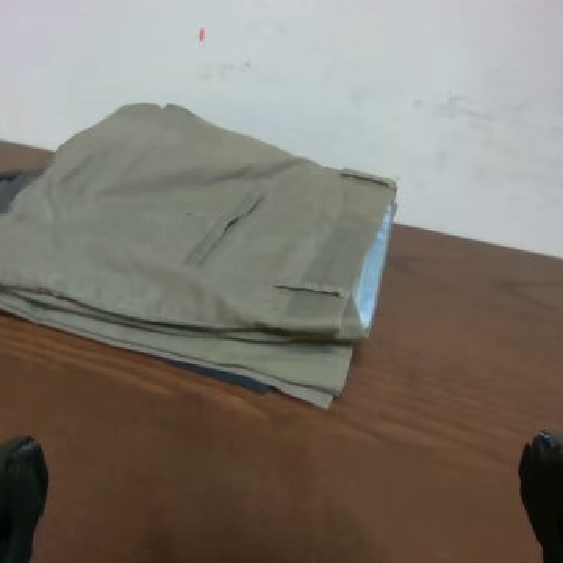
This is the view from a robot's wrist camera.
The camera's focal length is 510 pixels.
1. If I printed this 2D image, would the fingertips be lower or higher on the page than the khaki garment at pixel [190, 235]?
lower
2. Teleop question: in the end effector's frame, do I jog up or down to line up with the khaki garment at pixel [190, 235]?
down
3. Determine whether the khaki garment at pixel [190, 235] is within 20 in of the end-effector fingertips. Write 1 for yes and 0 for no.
1
